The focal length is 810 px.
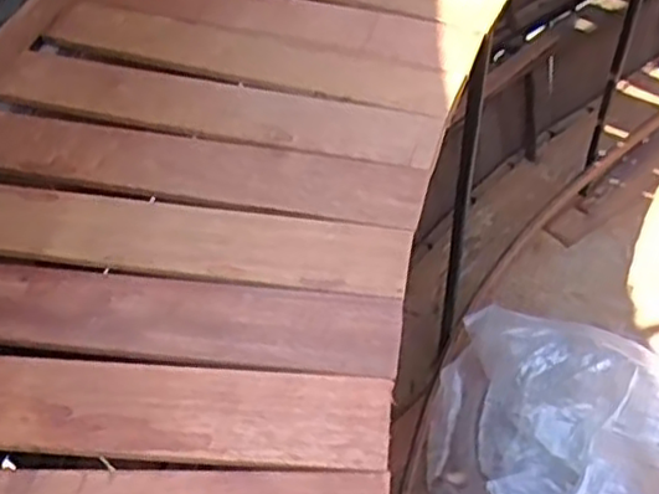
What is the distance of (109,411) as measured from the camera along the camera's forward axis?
53.4cm

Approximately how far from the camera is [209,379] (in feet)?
1.789

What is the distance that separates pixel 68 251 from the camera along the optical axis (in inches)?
24.79

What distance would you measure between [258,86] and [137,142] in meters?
0.126

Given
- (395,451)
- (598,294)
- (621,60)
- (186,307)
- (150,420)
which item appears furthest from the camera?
(621,60)

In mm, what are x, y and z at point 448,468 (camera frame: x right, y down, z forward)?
(201, 374, 1374)

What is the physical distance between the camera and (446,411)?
1.379m

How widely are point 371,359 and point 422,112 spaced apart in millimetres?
258

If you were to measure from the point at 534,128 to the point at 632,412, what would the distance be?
2.802 ft

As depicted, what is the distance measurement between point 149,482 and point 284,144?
1.011 feet

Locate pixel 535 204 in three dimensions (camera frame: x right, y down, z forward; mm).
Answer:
(457, -95, 1795)

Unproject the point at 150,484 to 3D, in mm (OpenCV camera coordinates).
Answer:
(-111, 147, 504)

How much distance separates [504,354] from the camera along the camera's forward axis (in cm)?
131.8

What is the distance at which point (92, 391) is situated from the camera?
0.544 metres

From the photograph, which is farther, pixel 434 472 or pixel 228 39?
pixel 434 472

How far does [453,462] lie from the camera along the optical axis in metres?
1.377

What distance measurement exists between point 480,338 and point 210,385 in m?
0.894

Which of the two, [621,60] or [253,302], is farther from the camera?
[621,60]

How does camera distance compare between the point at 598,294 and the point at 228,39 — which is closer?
the point at 228,39

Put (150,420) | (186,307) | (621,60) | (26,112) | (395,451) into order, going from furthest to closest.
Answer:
(621,60), (395,451), (26,112), (186,307), (150,420)

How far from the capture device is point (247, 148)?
0.691 m

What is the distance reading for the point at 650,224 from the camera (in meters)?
1.754

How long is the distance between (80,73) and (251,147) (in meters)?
0.212
